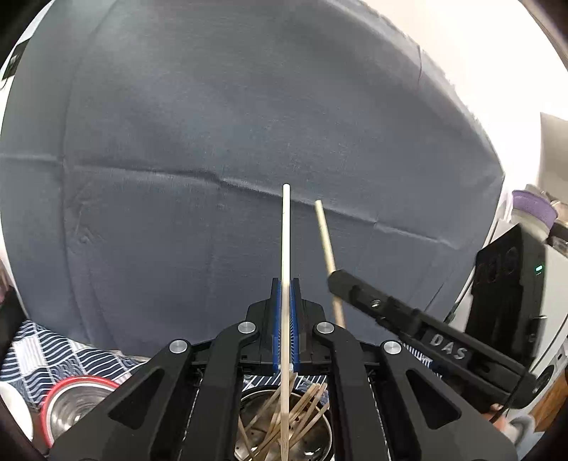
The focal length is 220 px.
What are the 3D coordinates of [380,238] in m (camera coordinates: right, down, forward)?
(0.144, 0.011, 0.300)

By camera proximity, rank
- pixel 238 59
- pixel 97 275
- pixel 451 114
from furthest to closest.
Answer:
pixel 451 114 > pixel 97 275 > pixel 238 59

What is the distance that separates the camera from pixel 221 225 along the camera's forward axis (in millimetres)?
222

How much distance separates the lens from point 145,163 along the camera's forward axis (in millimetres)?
174

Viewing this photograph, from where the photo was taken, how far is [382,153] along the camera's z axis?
248 millimetres

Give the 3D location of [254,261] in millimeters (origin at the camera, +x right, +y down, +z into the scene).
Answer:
(-33, 36, 252)

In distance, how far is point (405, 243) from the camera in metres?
0.325

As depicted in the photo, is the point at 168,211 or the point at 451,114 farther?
the point at 451,114

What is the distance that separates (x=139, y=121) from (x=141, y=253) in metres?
0.141

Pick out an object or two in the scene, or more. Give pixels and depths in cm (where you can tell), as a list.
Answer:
- grey cloth backdrop (248,123): 19.2 cm
- blue-and-white checked cloth (53,351)
- steel holder (255,436)
- pale chopstick (285,231)

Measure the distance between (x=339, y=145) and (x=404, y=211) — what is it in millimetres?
155

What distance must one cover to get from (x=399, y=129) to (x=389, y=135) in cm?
2.1

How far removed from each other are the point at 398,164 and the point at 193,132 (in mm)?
257

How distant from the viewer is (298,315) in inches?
3.44

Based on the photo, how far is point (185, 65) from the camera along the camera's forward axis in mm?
149

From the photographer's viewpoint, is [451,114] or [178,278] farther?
[451,114]

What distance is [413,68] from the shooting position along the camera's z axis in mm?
208

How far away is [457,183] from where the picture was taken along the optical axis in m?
0.324
